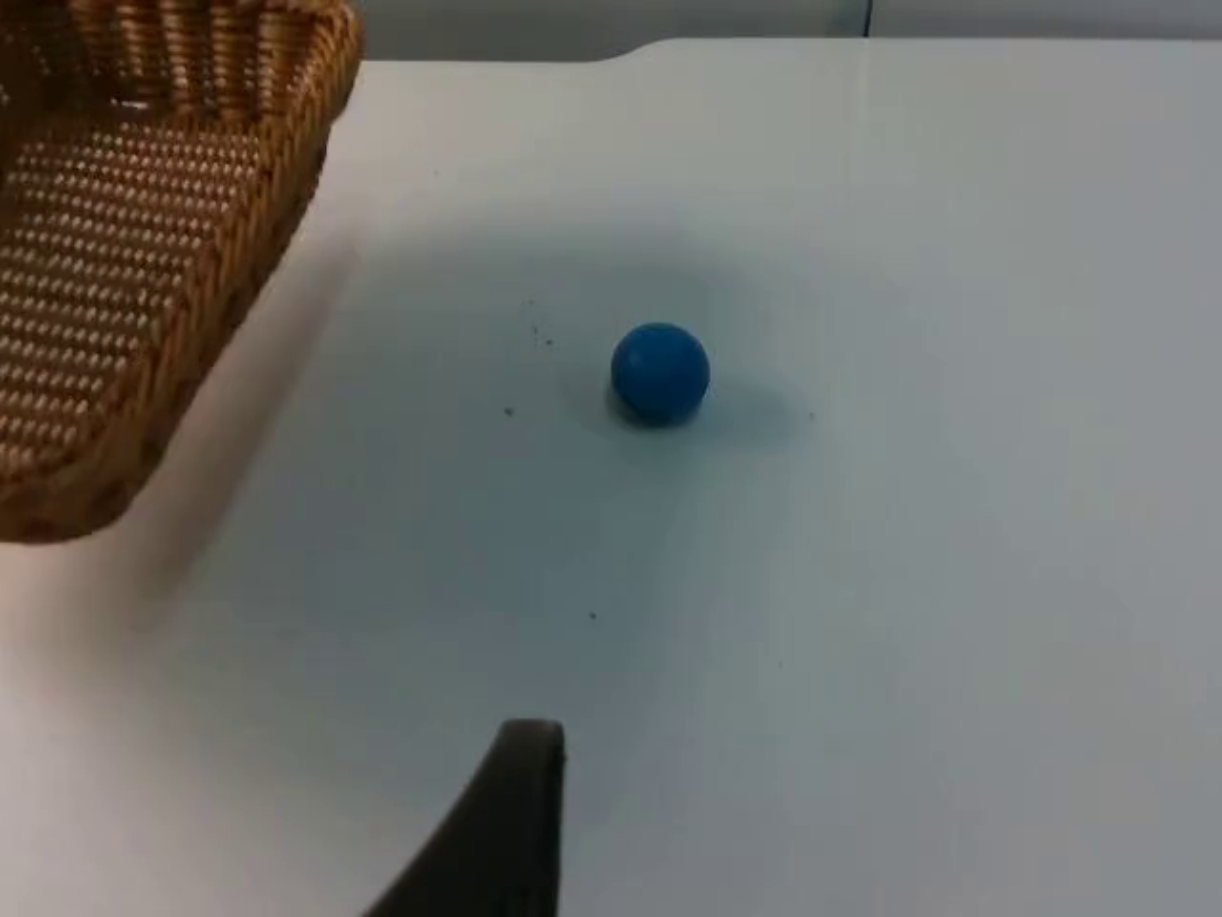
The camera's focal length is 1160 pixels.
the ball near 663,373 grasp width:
0.043 meters.
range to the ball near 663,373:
0.484 meters.
